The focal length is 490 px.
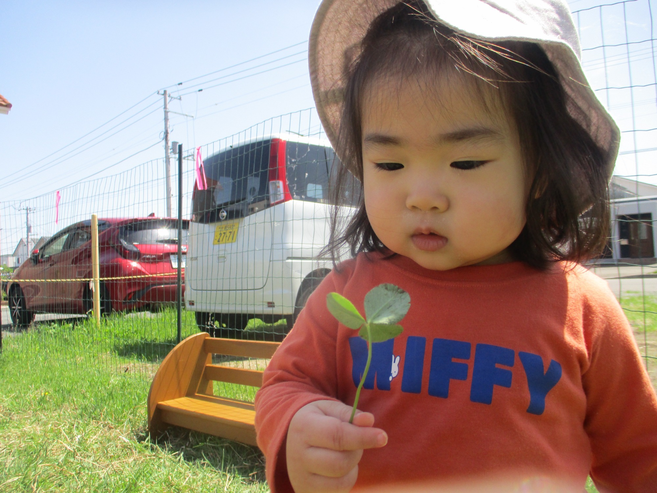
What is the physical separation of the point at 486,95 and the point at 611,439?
626 millimetres

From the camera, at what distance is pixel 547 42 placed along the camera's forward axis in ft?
2.59

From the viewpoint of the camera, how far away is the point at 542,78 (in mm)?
914

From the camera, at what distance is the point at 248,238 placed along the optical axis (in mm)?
3684

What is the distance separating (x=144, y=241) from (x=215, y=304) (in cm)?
179

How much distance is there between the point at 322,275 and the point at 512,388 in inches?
105

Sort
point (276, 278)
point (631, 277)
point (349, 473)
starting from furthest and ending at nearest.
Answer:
1. point (276, 278)
2. point (631, 277)
3. point (349, 473)

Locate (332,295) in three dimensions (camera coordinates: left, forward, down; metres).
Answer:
(0.00, 0.52, 0.05)

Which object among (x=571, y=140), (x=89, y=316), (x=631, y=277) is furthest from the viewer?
(x=89, y=316)

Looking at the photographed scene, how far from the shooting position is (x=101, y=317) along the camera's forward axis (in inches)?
213

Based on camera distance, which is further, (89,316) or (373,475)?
(89,316)

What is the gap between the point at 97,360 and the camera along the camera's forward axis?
3945mm

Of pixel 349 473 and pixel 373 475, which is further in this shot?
pixel 373 475

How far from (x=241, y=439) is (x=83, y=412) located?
1058mm

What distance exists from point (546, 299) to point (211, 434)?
5.66 ft

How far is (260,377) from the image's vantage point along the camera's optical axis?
7.43 feet

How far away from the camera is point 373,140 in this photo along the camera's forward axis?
2.81ft

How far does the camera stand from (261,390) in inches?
36.2

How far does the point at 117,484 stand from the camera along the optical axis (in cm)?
170

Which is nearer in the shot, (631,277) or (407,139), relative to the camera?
(407,139)

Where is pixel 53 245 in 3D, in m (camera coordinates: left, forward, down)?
(3.47, 6.21, -0.01)

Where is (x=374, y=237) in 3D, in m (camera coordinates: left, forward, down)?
(-0.11, 1.11, -0.02)

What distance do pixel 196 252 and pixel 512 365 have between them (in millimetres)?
3709
